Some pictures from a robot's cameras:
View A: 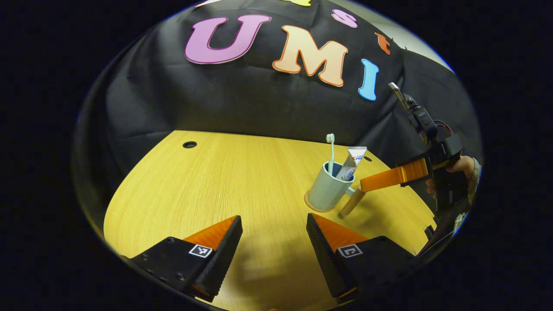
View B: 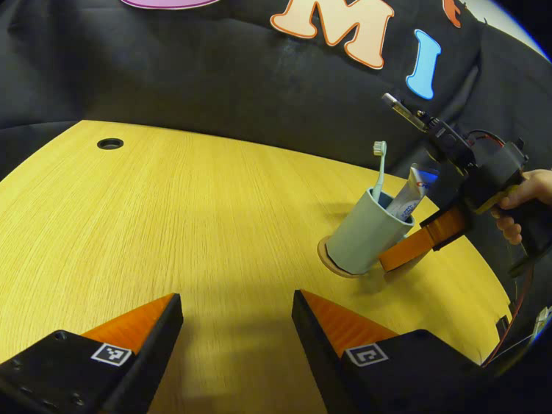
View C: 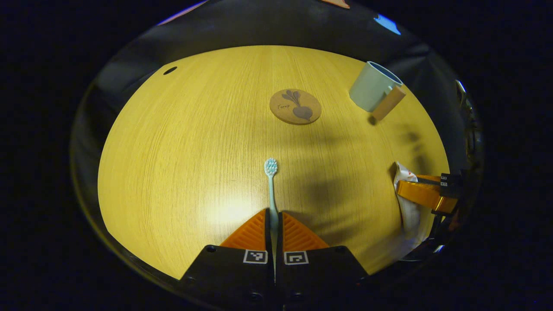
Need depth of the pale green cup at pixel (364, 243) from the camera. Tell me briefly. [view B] 274 mm, roughly.
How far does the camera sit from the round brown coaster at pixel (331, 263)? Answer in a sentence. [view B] That's 307 mm.
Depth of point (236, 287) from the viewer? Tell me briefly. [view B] Around 229 mm.
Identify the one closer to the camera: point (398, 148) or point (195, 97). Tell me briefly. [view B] Point (195, 97).
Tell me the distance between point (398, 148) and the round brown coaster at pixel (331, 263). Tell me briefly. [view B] Looks like 625 mm.
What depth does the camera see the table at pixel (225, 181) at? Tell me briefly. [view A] Roughly 316 mm from the viewpoint.
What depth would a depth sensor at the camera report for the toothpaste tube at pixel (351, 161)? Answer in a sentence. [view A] It's 227 mm away.
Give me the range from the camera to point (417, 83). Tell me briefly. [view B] Somewhere near 561 mm.
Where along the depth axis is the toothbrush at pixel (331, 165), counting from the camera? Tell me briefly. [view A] Roughly 279 mm from the viewpoint.
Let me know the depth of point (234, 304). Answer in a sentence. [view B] The camera is 212 mm from point (234, 304).
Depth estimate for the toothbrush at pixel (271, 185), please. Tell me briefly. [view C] About 158 mm from the camera.
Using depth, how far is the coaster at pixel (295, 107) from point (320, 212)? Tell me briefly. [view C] 178 mm
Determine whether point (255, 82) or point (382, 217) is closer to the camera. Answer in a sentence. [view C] I'd say point (382, 217).
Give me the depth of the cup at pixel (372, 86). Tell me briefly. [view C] 155 mm from the camera.
